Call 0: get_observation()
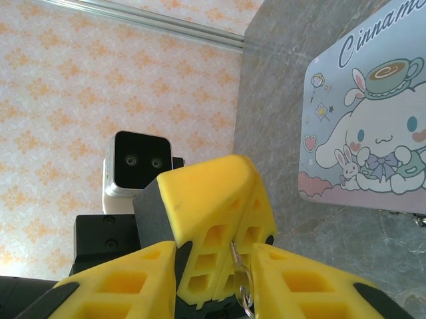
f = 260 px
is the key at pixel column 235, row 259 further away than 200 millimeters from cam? no
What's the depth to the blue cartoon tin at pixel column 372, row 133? around 161 millimeters
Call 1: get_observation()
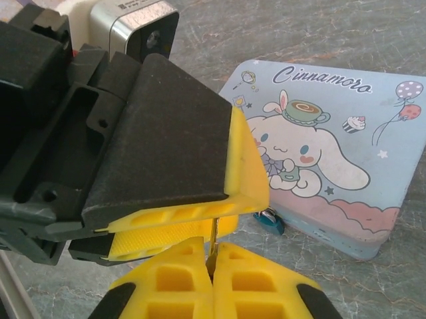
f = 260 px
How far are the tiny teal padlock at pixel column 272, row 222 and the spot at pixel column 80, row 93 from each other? around 185 millimeters
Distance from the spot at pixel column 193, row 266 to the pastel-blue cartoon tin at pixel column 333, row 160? around 142 millimeters
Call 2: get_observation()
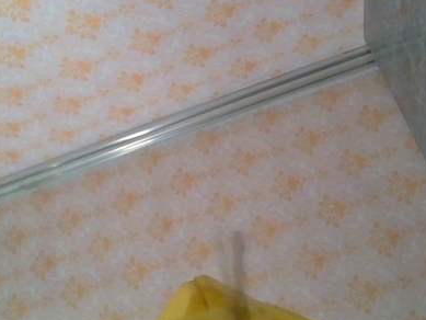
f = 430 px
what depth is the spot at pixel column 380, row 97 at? around 765 millimeters
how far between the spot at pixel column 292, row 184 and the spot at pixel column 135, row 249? around 312 millimeters
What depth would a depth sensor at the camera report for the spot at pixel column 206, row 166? around 822 millimeters
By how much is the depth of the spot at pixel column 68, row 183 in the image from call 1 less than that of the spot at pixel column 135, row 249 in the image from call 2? 727 millimeters
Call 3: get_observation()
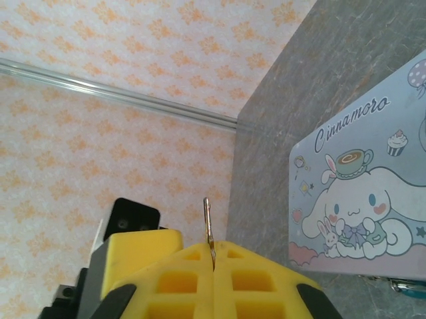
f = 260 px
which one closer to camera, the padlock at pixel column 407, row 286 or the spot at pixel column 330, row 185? the padlock at pixel column 407, row 286
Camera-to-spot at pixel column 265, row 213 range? around 497 millimeters
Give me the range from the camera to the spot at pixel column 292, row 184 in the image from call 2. around 754 millimeters
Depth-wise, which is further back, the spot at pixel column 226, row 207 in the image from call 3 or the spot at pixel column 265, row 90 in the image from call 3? the spot at pixel column 226, row 207 in the image from call 3
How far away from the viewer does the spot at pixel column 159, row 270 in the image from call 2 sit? around 768 millimeters
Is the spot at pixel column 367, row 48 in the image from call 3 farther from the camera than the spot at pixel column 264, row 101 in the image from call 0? no
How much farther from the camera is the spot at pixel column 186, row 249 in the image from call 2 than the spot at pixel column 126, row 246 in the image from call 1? 655 millimeters
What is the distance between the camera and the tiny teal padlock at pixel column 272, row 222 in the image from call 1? around 222 millimeters
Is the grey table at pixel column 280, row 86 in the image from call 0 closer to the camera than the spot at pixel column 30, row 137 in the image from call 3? yes
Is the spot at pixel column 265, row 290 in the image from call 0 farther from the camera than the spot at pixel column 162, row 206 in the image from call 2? no
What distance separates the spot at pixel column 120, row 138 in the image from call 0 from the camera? around 174 millimeters
